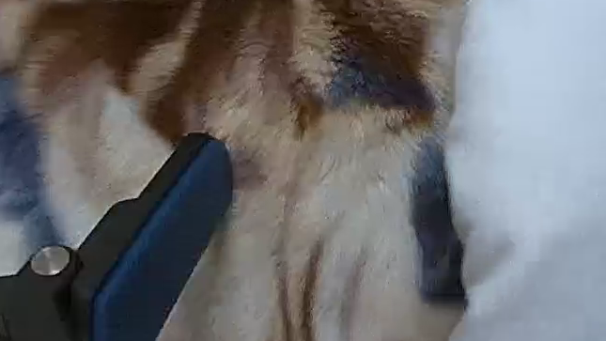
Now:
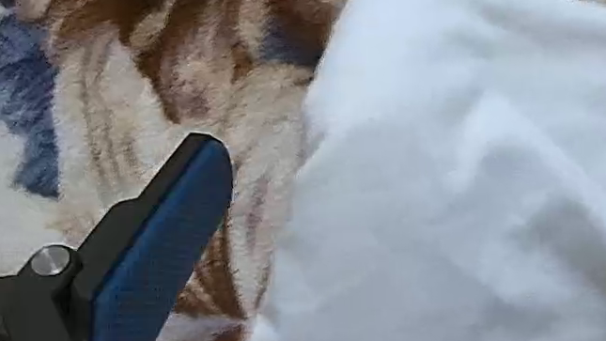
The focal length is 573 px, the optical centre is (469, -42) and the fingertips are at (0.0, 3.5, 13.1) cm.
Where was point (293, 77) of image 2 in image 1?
[381, 122]
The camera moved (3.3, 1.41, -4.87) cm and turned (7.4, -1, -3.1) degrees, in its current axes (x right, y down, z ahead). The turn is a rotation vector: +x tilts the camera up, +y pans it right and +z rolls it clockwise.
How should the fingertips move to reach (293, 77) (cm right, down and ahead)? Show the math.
Same point in image 1: (381, 122)
Lens distortion: small
Without the rotation = (381, 122) rotated by (-7.4, 1, 3.1) degrees = (376, 200)
Shift in y = 200 - 77 = 123 px
Pixels from centre = 200 - (-42) = 242 px
Depth = (focal length × move down - pixels from centre × move ahead) / shift = (573 × 1.41 - 242 × (-4.87)) / 123 = (807.93 - (-1178.54)) / 123 = 1986.47 / 123 = 16.2 cm
Right of the camera ≈ -5.2 cm
Down from the camera ≈ 3.5 cm
From the fingertips = (right, down, depth) - fingertips = (-5.2, 3.5, 16.2) - (0.0, 3.5, 13.1) = (-5.2, 0.0, 3.1) cm
Between the fingers? no
